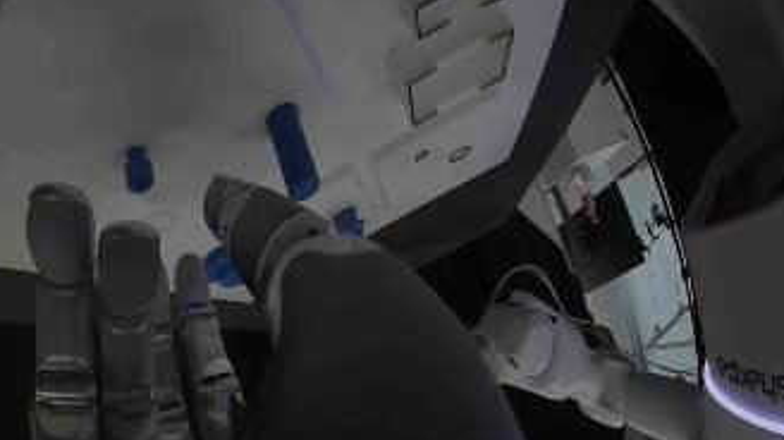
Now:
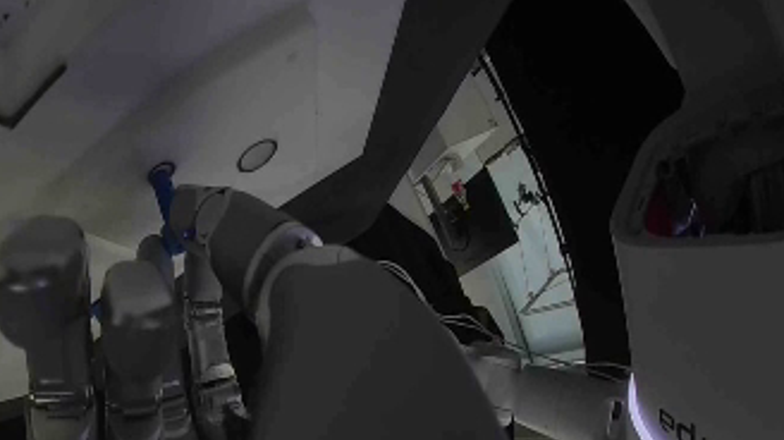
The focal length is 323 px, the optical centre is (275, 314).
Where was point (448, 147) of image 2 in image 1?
[578, 156]
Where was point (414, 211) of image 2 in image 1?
[543, 220]
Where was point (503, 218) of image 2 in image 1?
[631, 237]
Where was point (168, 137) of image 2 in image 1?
[431, 138]
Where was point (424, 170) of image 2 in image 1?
[554, 179]
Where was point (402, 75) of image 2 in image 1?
[536, 112]
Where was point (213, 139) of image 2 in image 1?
[445, 142]
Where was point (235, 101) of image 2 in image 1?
[460, 126]
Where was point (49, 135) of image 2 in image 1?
[393, 127]
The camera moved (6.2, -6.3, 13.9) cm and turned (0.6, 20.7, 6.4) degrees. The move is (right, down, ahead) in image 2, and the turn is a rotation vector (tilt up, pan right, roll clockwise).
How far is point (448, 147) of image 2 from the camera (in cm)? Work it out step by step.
Same point in image 1: (578, 156)
Lens distortion: too large to triangulate
Estimated depth ~ 121.3 cm
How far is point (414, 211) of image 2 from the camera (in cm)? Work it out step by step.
Same point in image 1: (543, 220)
Lens distortion: too large to triangulate
Estimated depth ~ 142.9 cm
